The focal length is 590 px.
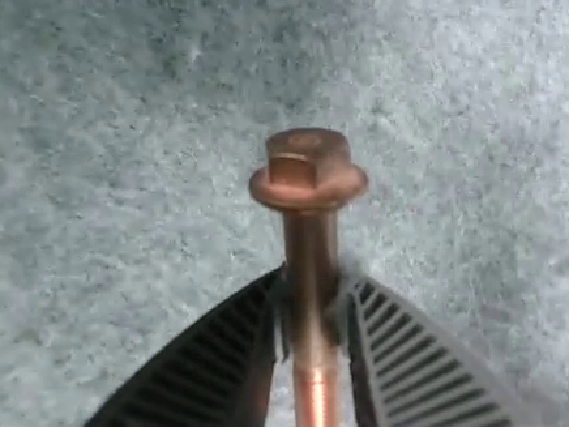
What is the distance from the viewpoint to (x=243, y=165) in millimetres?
181

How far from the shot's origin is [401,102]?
19.3 centimetres

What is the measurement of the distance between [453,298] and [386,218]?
3.7 centimetres

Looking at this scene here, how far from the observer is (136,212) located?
17.4 cm

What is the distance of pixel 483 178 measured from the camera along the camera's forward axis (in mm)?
201

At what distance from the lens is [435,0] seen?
0.642 ft

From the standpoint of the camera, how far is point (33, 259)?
168 mm

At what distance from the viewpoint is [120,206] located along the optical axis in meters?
0.17

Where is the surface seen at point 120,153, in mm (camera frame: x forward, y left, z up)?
(172, 46, 17)

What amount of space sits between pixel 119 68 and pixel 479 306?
14.0 cm

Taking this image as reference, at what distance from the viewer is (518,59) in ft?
0.67

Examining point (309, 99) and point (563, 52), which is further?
point (563, 52)

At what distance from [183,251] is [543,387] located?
0.453ft

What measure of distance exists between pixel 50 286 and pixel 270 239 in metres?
0.06

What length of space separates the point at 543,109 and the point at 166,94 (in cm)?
13.3

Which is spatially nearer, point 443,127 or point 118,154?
point 118,154

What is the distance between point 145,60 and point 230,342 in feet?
0.33

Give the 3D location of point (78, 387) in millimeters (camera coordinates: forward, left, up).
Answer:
(171, 57, -48)

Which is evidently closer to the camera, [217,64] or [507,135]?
[217,64]

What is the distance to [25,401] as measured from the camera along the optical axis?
16.8 centimetres

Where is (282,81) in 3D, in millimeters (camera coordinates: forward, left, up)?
(183, 1, 41)
